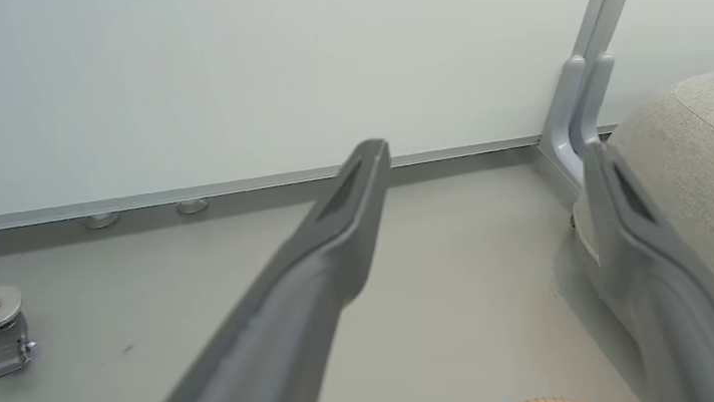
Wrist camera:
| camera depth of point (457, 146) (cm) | 72.1 |
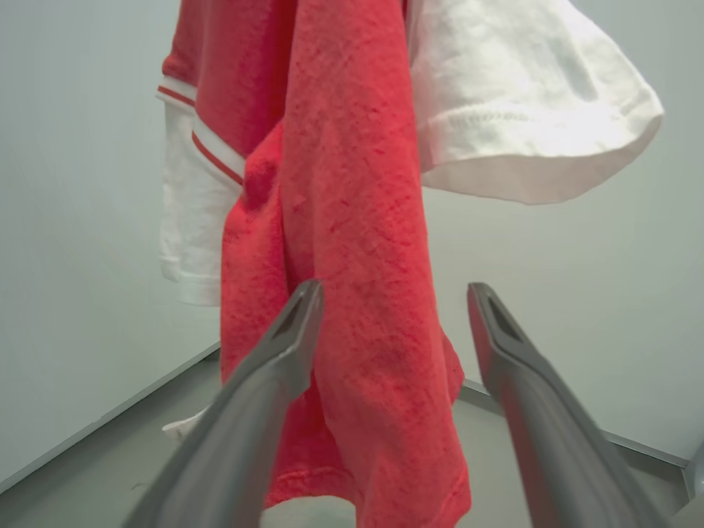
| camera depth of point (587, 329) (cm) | 52.8 |
